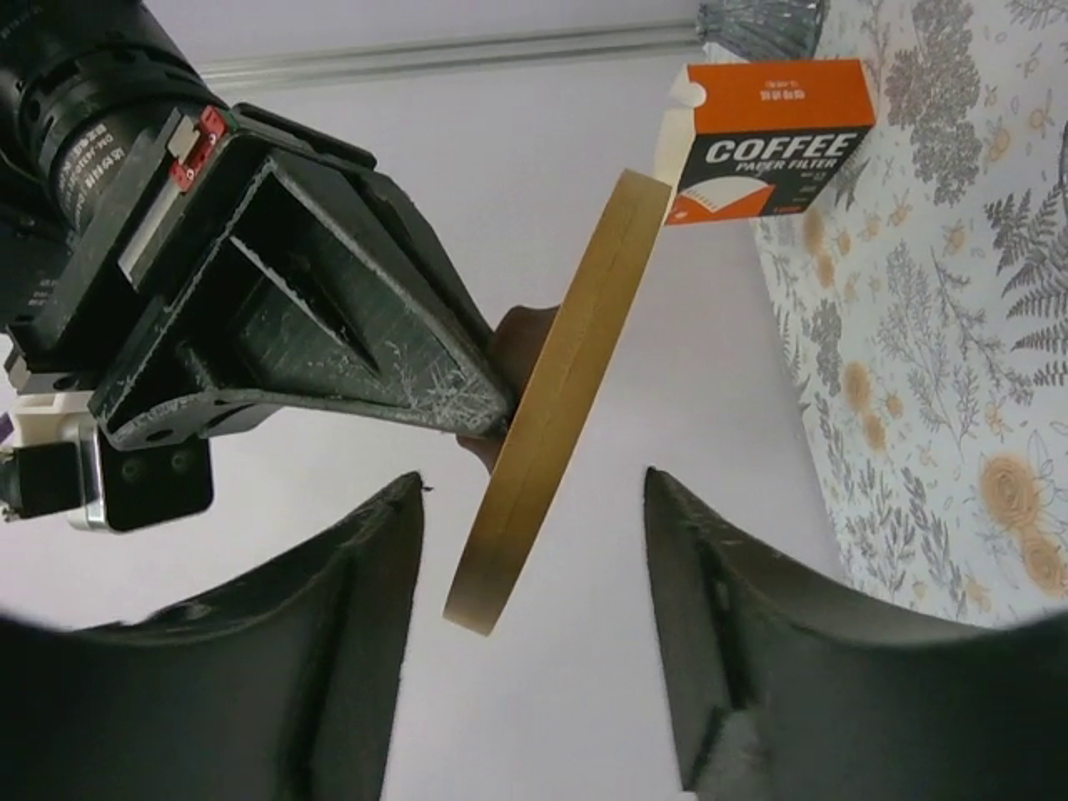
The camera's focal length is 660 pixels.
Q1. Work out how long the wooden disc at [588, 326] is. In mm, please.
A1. Somewhere around 100 mm.

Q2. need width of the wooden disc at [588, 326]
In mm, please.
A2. 13 mm

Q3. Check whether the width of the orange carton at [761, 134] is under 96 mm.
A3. No.

